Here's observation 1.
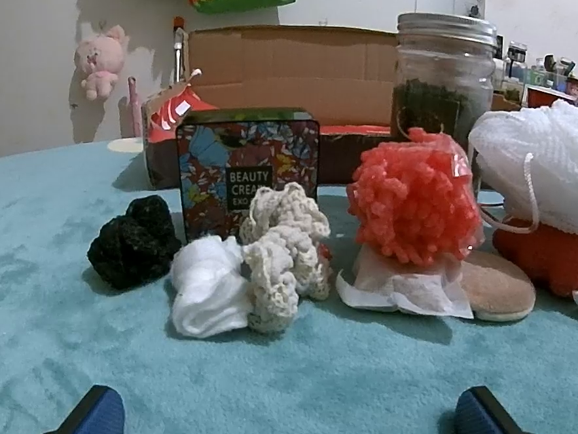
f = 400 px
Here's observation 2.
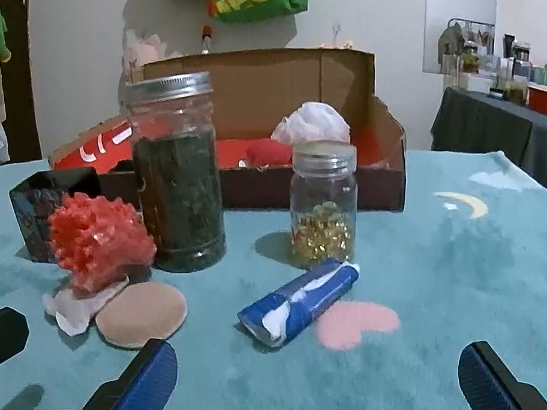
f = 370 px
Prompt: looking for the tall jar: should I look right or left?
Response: Left

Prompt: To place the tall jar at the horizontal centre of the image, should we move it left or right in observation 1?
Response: Left

